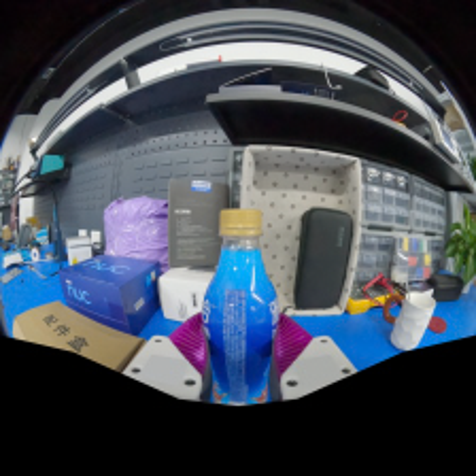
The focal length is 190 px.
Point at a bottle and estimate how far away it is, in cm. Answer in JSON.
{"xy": [241, 319], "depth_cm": 9.6}
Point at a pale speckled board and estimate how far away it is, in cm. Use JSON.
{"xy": [298, 202], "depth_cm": 41.1}
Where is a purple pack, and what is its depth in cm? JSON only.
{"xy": [137, 228], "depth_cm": 41.3}
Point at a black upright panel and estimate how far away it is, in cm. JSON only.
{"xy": [324, 258], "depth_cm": 34.6}
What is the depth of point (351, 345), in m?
0.240
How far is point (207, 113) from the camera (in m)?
0.578
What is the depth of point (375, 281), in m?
0.382
